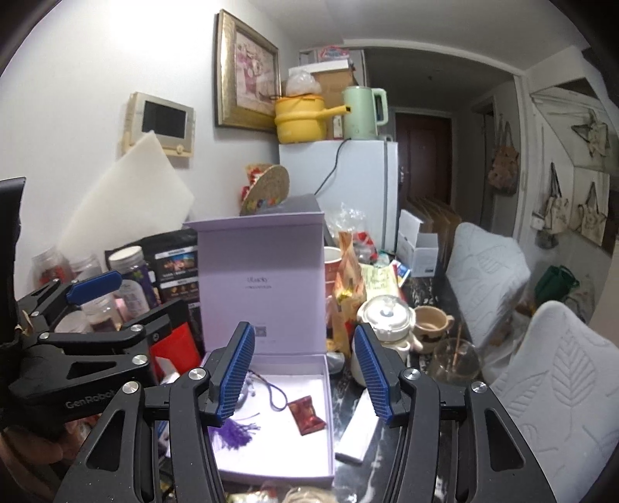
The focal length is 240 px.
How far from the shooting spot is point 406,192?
340.5cm

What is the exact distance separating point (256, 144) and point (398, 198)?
64.5 cm

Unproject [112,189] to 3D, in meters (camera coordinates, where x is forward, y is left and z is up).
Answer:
(0.356, 0.399, 0.156)

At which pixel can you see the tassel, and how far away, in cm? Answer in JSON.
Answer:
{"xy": [232, 430], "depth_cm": 29.4}

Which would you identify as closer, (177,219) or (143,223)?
(143,223)

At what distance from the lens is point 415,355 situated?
0.434 metres

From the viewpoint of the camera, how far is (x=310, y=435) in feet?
0.965

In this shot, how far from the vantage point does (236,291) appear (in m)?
0.393

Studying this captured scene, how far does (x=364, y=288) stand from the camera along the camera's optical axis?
400 millimetres

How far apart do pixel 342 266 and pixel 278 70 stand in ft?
3.495

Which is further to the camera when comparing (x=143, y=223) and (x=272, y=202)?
(x=272, y=202)

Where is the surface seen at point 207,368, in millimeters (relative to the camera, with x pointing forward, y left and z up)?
(83, 39, -42)

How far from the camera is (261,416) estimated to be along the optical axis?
328 millimetres

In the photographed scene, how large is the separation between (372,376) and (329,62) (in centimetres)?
126.3

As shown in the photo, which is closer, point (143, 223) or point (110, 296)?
point (110, 296)

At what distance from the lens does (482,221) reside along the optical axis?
2.340 metres

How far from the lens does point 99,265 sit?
0.985 ft

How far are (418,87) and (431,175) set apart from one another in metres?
1.570

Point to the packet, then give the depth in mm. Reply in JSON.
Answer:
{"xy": [307, 415], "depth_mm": 322}
